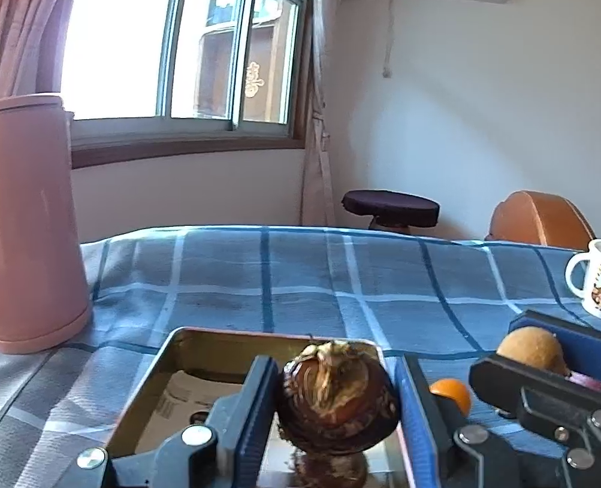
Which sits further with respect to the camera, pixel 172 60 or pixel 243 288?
pixel 172 60

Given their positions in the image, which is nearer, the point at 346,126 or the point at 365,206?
the point at 365,206

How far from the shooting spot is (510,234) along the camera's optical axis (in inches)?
61.09

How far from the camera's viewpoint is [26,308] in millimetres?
261

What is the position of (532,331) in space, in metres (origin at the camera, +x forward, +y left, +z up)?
(0.103, -0.078, -0.029)

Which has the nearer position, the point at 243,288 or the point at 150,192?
the point at 243,288

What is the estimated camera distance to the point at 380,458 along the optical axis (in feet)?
0.633

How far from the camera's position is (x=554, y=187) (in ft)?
6.677

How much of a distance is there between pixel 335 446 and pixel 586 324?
46.5cm

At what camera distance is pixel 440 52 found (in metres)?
2.161

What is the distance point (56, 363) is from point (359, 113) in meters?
2.566

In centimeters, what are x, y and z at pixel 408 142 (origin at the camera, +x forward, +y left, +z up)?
(241.7, -74.3, 71.9)

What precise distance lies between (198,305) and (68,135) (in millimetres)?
221

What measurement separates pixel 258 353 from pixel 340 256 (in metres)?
0.210

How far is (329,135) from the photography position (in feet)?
8.648

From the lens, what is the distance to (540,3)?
68.17 inches

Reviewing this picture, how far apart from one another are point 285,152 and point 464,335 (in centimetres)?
199.6

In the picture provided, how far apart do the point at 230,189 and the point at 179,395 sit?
5.258 feet

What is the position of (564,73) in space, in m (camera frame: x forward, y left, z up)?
(1.809, -1.736, 1.218)

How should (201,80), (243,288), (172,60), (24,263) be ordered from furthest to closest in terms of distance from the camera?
(201,80)
(172,60)
(243,288)
(24,263)

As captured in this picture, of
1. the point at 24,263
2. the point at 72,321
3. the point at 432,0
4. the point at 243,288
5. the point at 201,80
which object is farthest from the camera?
the point at 432,0

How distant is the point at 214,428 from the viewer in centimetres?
7.8

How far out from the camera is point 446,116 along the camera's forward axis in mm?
2259
